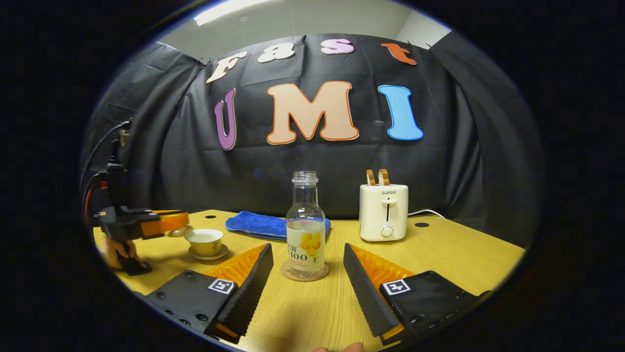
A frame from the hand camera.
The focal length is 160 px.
does the open teacup near (206, 241) exceed 0.58 meters in distance from the camera
Answer:
No
Estimate the camera's range to the coaster near (319, 275). [metres] Reply in plain English.
Answer:
Estimated at 0.24 meters.
depth from camera for the point at (361, 76)
[metres] Reply in plain English.
Answer:
0.56 meters or so.
The point at (297, 265) or the point at (369, 202), farther from camera? Reply in plain English.
Answer:
The point at (369, 202) is deeper.
